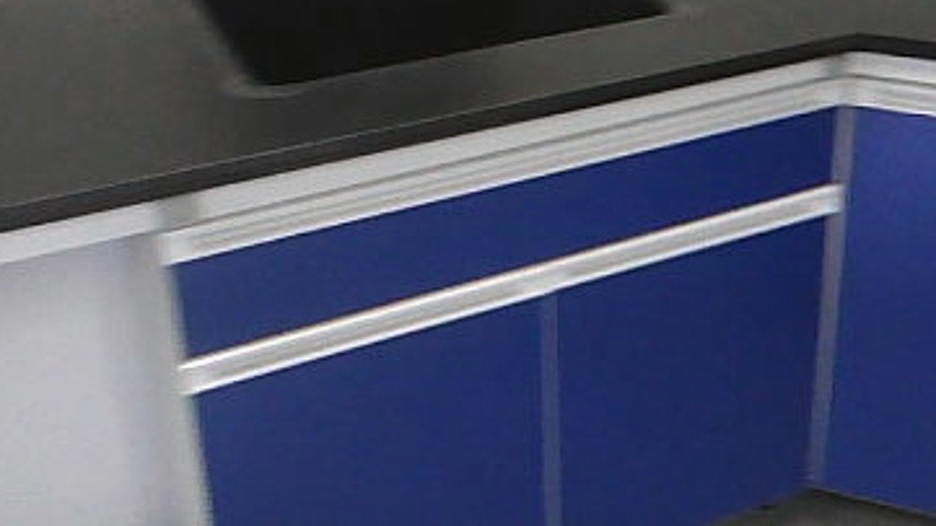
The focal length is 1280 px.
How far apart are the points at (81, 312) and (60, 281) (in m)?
0.052
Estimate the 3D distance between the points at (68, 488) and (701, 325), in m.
0.838
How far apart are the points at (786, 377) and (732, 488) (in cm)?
17.2
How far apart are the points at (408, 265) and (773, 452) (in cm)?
64.5
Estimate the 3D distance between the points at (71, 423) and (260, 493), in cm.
40.5
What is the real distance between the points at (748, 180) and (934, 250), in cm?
25.6
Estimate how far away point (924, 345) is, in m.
1.592
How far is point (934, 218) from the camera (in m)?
1.516
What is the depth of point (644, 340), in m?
1.503
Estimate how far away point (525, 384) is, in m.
1.446
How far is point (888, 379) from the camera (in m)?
1.637
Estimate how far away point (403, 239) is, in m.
1.288
